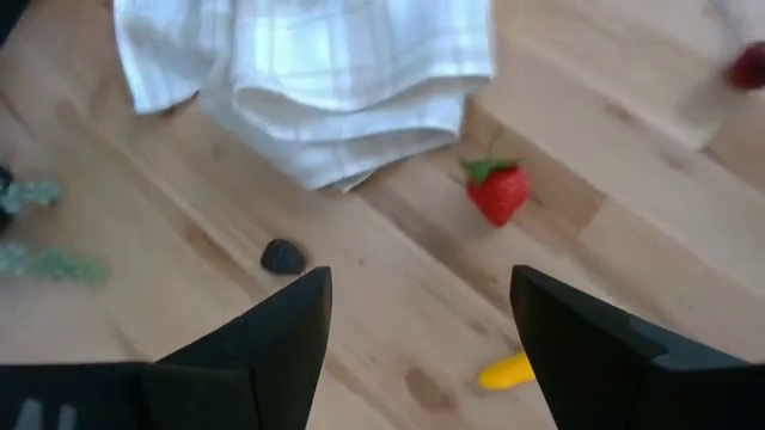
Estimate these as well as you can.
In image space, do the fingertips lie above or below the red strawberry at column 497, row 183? The fingertips appear below the red strawberry at column 497, row 183 in the photo.
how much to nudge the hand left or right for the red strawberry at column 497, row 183 4.4 cm right, approximately.
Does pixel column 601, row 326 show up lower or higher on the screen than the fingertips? Pixel column 601, row 326 is lower in the frame.
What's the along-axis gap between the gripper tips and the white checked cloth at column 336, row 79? Close to 14.4 cm.
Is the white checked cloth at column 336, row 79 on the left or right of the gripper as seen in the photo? Confirmed: left.
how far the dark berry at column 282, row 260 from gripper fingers Something like 15.1 cm.
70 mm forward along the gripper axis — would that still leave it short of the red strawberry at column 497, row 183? yes
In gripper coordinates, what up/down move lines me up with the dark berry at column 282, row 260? It's 5.5 cm down.
